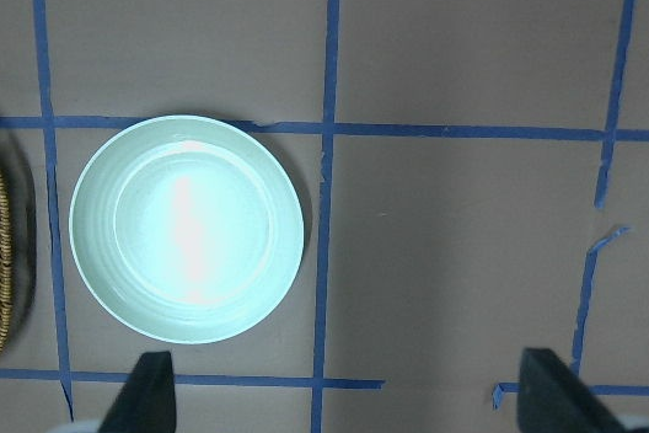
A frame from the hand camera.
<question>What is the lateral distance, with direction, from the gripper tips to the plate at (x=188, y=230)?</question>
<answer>left: 120 mm</answer>
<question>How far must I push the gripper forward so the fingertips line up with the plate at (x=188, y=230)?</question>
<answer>approx. 339 mm</answer>
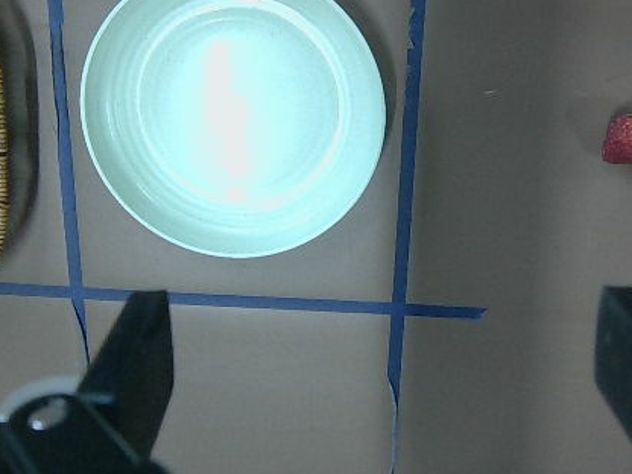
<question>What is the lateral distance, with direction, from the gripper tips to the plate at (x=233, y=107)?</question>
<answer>left: 84 mm</answer>
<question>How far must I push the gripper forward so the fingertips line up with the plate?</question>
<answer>approx. 317 mm</answer>
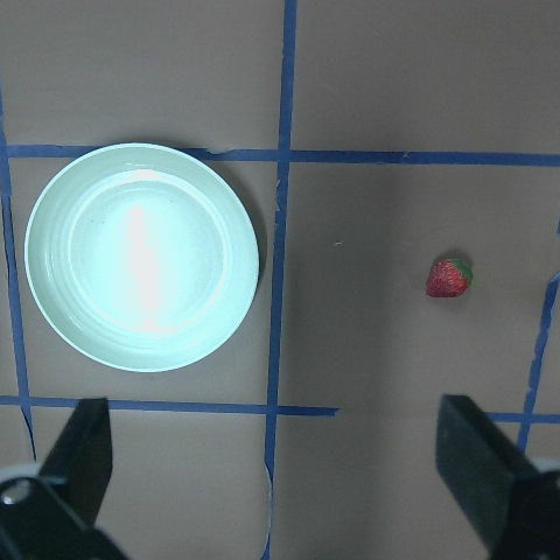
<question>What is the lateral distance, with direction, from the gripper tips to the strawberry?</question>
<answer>right: 159 mm</answer>
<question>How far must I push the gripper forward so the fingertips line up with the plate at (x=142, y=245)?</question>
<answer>approx. 317 mm</answer>
